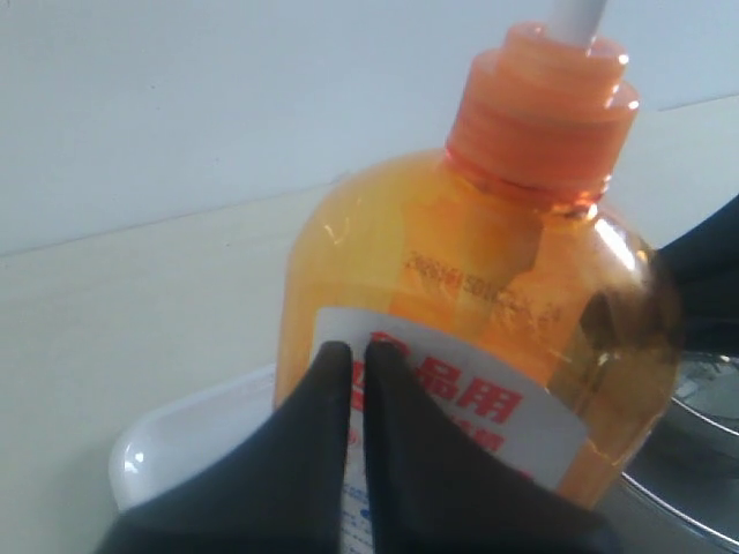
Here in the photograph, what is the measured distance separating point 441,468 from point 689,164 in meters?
0.719

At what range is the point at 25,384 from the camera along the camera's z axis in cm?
32.7

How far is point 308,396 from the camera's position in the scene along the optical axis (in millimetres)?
89

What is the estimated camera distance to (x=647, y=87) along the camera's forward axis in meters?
0.758

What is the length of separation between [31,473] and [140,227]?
0.676 ft

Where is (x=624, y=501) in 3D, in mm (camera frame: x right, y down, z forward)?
(132, 128, 293)

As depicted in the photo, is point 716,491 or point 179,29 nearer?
point 716,491

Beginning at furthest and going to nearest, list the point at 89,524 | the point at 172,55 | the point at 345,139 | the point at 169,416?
the point at 345,139, the point at 172,55, the point at 169,416, the point at 89,524

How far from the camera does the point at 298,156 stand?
0.481 m

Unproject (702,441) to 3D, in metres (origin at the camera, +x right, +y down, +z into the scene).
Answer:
(0.167, 0.094, 0.285)

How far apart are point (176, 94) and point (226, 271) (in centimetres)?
13.0

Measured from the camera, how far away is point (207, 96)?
0.401 metres

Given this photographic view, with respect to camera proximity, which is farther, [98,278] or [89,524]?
[98,278]

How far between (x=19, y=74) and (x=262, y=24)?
0.509ft

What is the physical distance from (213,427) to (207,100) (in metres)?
0.222

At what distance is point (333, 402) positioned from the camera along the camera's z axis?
3.44 inches

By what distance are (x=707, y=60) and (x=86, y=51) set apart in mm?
806

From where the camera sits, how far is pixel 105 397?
0.327 metres

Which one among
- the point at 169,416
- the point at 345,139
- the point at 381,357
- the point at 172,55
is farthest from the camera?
the point at 345,139

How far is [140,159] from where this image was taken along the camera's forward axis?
0.399m

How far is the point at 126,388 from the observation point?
0.333 metres

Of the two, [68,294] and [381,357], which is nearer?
[381,357]

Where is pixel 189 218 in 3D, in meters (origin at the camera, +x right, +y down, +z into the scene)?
(-0.145, -0.027, 0.467)
